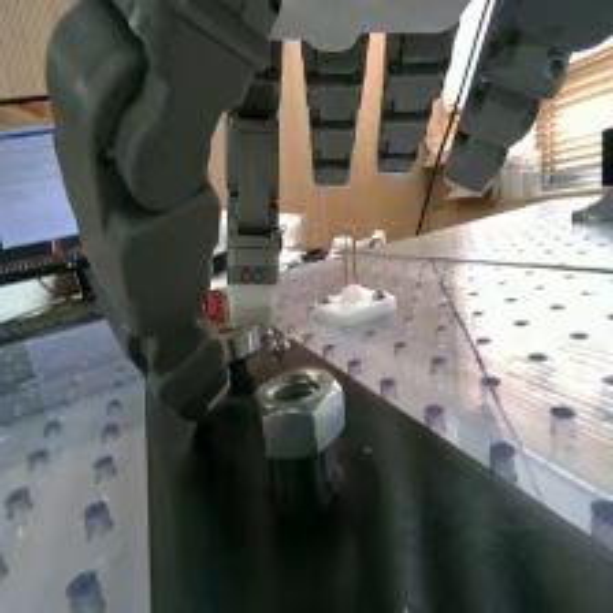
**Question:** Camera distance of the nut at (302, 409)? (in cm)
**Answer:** It's about 7.7cm away.

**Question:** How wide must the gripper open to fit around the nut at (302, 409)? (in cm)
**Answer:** About 1.7cm across.

